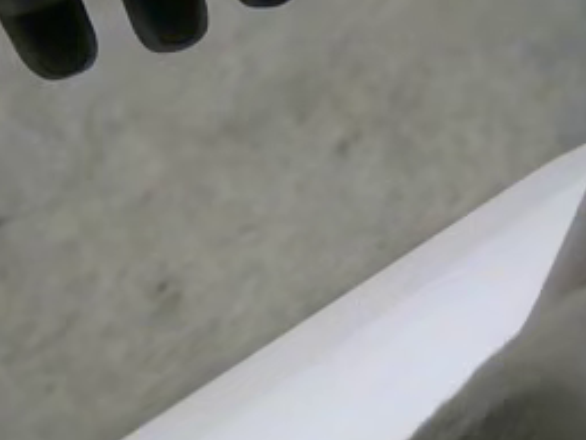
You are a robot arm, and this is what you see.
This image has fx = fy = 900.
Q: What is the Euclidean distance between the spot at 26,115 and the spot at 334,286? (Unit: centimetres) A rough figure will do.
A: It's about 26 cm.
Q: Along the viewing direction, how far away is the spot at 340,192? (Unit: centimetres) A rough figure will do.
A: Estimated at 76 cm.
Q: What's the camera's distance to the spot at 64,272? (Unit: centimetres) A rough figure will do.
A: Somewhere near 64 cm.
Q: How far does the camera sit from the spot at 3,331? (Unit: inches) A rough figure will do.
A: Around 24 in.
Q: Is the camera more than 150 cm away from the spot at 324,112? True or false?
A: false
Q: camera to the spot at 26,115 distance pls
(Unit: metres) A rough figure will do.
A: About 0.66 m.
